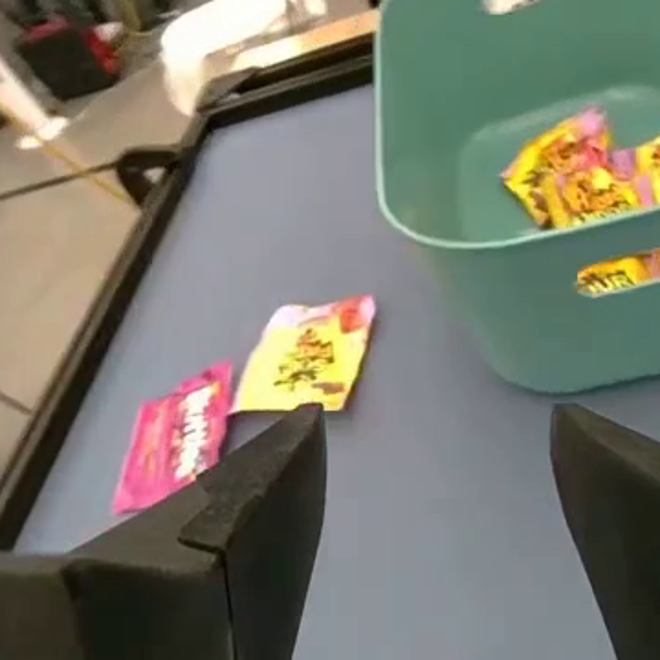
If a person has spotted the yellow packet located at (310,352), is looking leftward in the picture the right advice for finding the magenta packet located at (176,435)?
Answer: yes
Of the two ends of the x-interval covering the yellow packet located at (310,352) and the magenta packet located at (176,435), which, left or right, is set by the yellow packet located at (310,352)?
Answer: right
